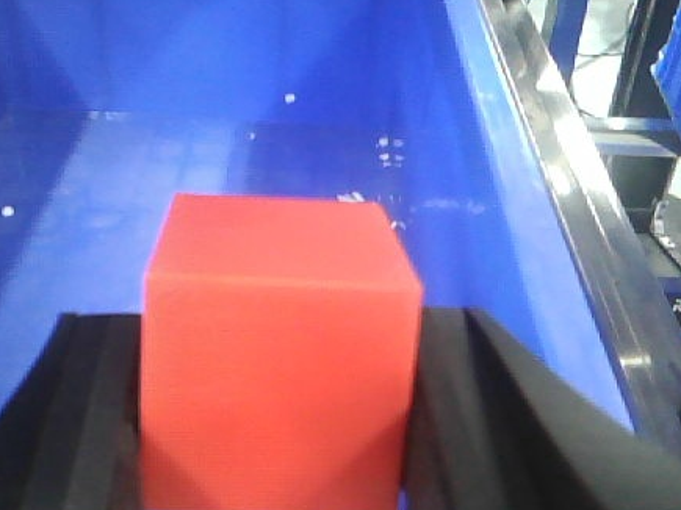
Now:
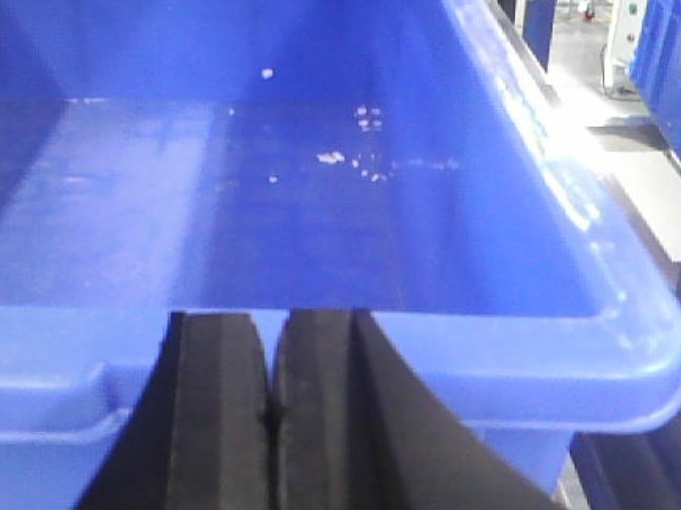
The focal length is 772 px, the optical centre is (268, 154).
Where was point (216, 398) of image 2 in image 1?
on the gripper
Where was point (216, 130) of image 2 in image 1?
[237, 158]
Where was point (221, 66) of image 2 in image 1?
[244, 89]
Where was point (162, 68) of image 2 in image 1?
[184, 87]
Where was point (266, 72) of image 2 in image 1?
[289, 97]
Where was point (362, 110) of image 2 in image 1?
[384, 140]
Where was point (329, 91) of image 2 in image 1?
[352, 119]
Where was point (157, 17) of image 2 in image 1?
[182, 39]
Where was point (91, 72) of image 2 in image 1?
[113, 88]
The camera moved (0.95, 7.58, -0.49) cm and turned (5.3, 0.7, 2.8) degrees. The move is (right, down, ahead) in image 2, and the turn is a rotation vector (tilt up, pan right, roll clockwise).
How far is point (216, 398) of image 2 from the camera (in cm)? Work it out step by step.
Match in image 1: it moves with the camera, so can't triangulate
Estimated depth: about 9.1 cm
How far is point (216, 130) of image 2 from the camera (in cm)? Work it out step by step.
Match in image 1: (237, 158)
Lens distortion: small
With the camera's turn undone = (237, 158) rotated by (-5.3, -0.7, -2.8) degrees = (229, 231)
Shift in y = 231 - 130 = 101 px
Pixels from centre = 231 - 154 = 77 px
Depth = (focal length * move down - pixels from centre * move ahead) / shift = (772 * 7.58 - 77 * (-0.49)) / 101 = (5851.76 - (-37.73)) / 101 = 5889.49 / 101 = 58.3 cm
